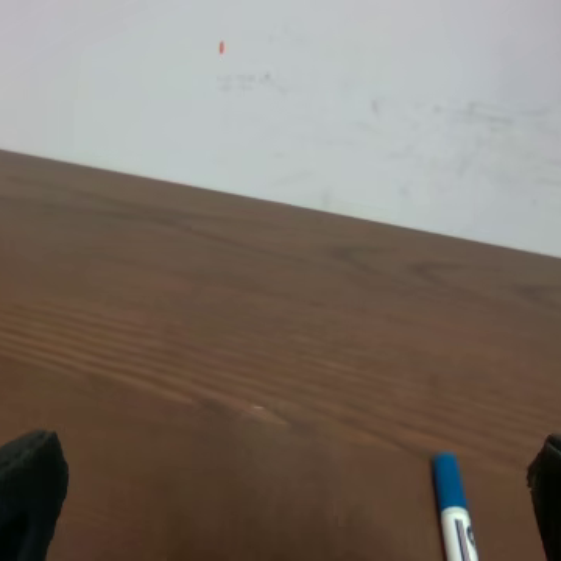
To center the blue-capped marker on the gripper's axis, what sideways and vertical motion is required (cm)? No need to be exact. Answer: 8 centimeters right and 15 centimeters down
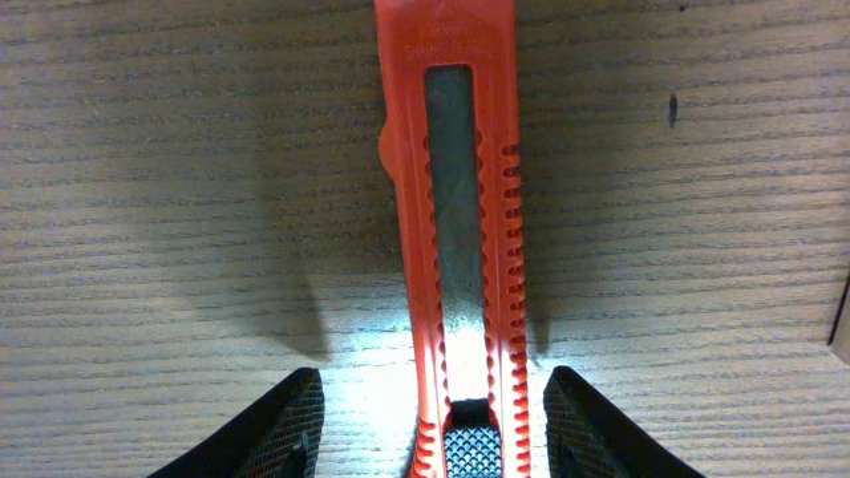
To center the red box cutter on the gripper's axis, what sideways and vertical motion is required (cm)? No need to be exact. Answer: 0 centimeters right and 7 centimeters up
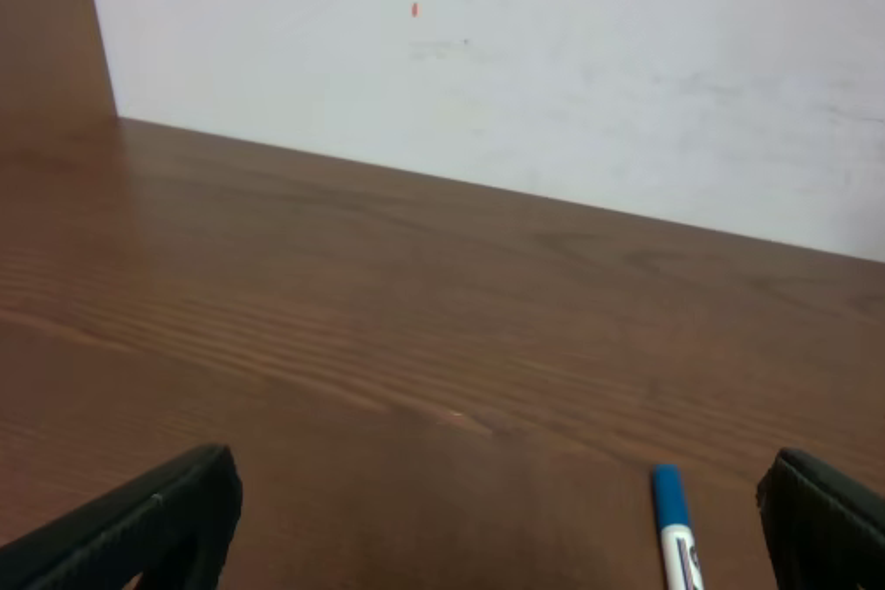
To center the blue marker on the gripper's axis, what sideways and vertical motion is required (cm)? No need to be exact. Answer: 9 centimeters right and 15 centimeters down
